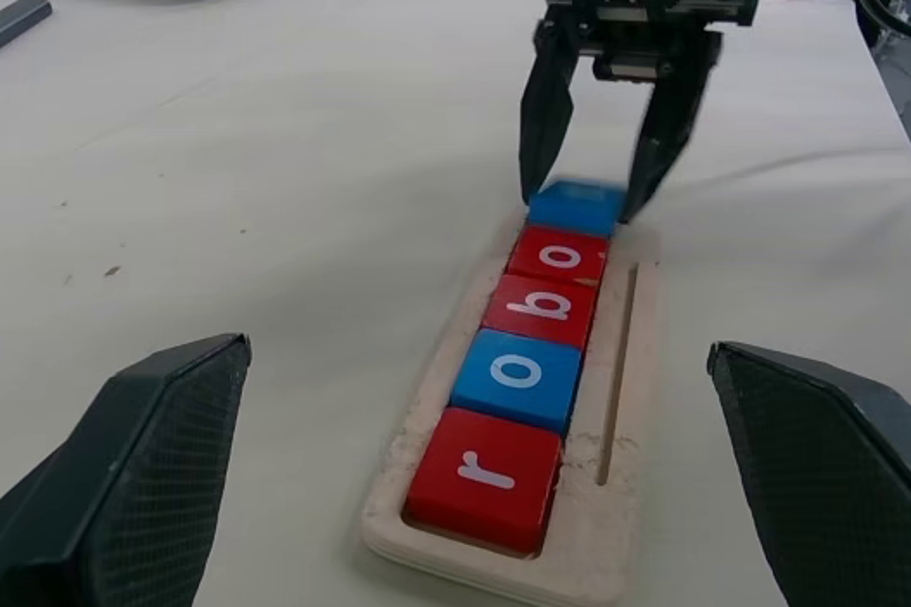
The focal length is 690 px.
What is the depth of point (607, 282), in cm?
23.0
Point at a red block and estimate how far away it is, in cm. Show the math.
Location: (486, 476)
Edges: (421, 463), (550, 496)
Apparent size = sqrt((550 - 421)^2 + (496 - 463)^2) = 133 px
Actual size ≈ 3.0 cm
Depth = focal length * actual size / apparent size = 690 * 3.0 / 133 = 15.6 cm
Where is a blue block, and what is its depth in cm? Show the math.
Location: (516, 377)
Edges: (463, 363), (575, 392)
Apparent size = sqrt((575 - 463)^2 + (392 - 363)^2) = 116 px
Actual size ≈ 3.1 cm
Depth = focal length * actual size / apparent size = 690 * 3.1 / 116 = 18.4 cm
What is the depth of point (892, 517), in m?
0.06
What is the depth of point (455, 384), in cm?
18.2
